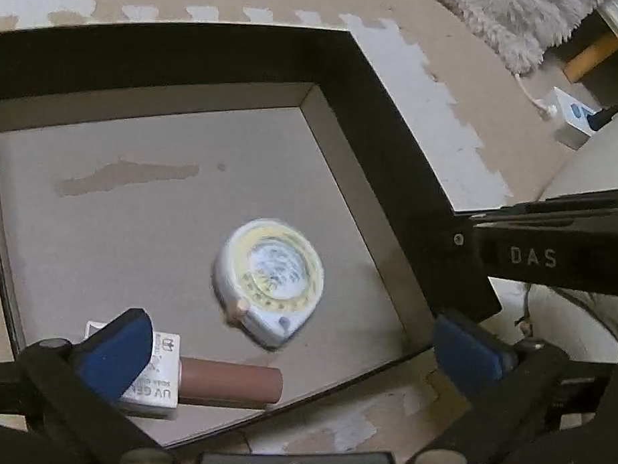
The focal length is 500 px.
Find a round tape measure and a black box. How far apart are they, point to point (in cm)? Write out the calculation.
Round tape measure: at (270, 281), depth ≈ 22.9 cm
Black box: at (173, 59), depth ≈ 24.4 cm
Offset in the image plane ≈ 12.0 cm
Depth offset = 24.4 - 22.9 = 1.5 cm
Total distance = √(offset in the image plane² + depth offset²) = √(12.0² + 1.5²) = 12.1 cm
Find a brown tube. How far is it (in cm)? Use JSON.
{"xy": [230, 383], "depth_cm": 19.5}
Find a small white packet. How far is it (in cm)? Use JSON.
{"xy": [154, 388], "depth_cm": 17.8}
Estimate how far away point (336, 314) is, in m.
0.26
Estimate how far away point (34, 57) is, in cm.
19.9
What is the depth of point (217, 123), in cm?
28.8
